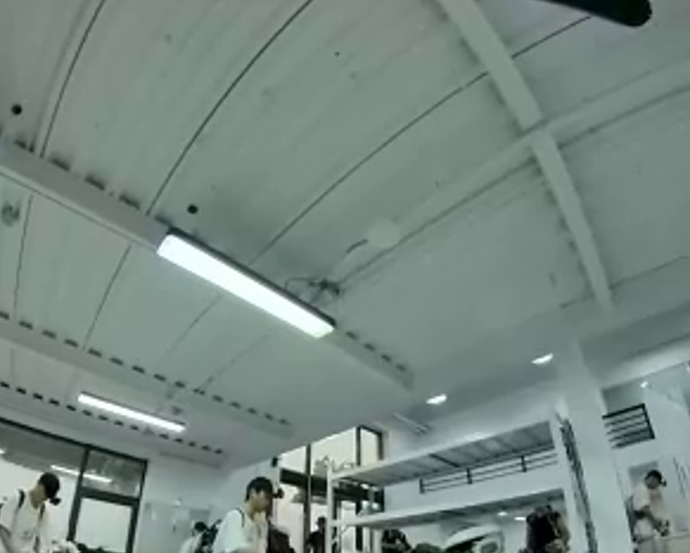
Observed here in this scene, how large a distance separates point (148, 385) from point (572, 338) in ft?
13.642

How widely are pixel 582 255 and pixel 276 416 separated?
386.7cm

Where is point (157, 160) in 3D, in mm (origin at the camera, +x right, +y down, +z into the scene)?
(-1032, -701, 2001)

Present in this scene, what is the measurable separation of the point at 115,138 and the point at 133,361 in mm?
2414

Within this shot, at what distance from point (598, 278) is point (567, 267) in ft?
0.860

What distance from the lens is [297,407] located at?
163.17 inches

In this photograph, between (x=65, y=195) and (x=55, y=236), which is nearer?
(x=65, y=195)

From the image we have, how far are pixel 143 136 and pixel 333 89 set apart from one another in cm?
101.5

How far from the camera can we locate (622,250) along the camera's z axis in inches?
90.83

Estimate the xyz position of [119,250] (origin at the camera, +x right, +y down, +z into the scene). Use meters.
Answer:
(-1.576, -0.267, 2.425)

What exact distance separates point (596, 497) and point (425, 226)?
210.0cm

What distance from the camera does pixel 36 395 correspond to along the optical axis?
3.873 m

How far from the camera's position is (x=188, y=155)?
199.8 centimetres

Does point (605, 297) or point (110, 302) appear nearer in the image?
point (605, 297)

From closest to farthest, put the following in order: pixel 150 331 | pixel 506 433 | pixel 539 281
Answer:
pixel 506 433 → pixel 539 281 → pixel 150 331

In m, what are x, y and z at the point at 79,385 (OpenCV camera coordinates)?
(-3.283, 1.095, 3.736)

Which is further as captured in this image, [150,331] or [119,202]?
[150,331]

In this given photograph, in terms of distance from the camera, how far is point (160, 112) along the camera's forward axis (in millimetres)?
1819

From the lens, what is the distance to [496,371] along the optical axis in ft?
9.802

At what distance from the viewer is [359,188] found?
85.23 inches

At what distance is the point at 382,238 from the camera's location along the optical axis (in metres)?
2.016

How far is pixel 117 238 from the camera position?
2.351 m

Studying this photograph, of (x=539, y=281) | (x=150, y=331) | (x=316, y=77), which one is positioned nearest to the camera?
(x=316, y=77)
